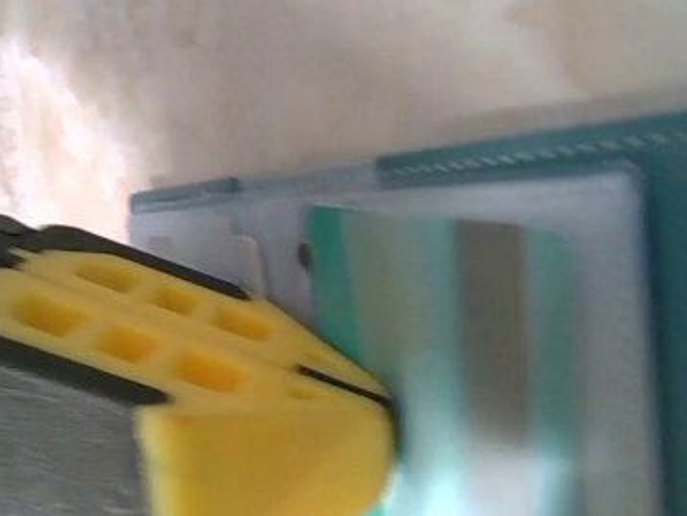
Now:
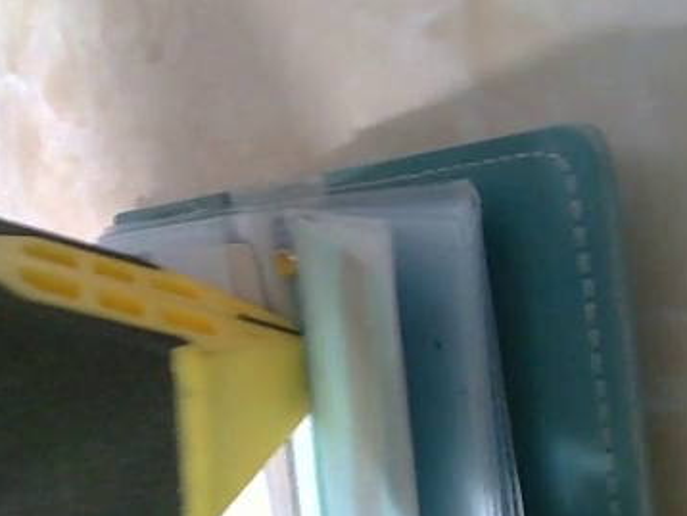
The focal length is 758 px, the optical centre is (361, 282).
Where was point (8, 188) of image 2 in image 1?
[30, 174]
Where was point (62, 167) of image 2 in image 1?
[86, 157]
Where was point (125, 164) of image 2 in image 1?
[154, 155]
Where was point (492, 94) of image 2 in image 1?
[587, 91]
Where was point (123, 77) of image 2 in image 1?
[152, 62]
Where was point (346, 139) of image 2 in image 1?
[405, 137]
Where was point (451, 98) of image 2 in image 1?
[536, 95]
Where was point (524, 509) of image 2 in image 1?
out of view
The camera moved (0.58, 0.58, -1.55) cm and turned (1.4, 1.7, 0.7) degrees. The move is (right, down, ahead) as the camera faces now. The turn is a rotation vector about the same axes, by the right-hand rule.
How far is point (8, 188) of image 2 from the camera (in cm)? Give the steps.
Same point in image 1: (30, 174)
Lens distortion: small
With the camera's turn undone = (30, 174) rotated by (-1.4, -1.7, -0.7) degrees = (3, 196)
Disparity in y = 196 − 188 = 8 px, too small to triangulate
Estimated depth ≈ 29.5 cm
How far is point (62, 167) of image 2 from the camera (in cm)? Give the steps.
Same point in image 1: (86, 157)
Lens distortion: small
With the camera's turn undone = (86, 157) rotated by (-1.4, -1.7, -0.7) degrees = (60, 178)
Disparity in y = 178 − 167 = 11 px
Pixels from centre = 178 − 282 = -104 px
Depth = (focal length × move down − pixels from centre × move ahead) ÷ disparity = (758 × 0.58 − (-104) × (-1.55)) ÷ 11 = (439.64 − 161.2) ÷ 11 = 278.44 ÷ 11 = 25.3 cm
